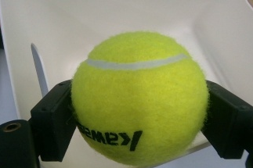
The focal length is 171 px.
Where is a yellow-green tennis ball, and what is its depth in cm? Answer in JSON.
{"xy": [141, 97], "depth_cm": 6.5}
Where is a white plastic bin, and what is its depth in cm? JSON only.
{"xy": [230, 43], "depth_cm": 23.8}
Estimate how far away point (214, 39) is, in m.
0.263
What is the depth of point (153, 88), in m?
0.065
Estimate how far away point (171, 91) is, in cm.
6.6
